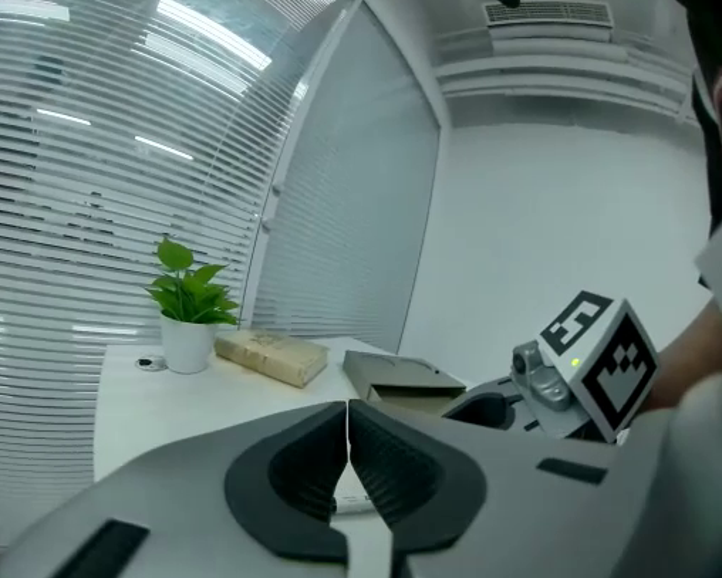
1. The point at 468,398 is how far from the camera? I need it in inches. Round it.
Roughly 7 in from the viewpoint.
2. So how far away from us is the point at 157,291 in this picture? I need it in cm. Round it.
Maybe 26 cm.
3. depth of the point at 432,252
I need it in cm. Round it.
Estimated at 146 cm.
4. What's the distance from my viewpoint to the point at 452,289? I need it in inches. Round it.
Looks like 54 in.
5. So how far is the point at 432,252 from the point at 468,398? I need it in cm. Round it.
Best guess: 140 cm.
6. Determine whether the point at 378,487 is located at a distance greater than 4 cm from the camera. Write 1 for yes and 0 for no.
1
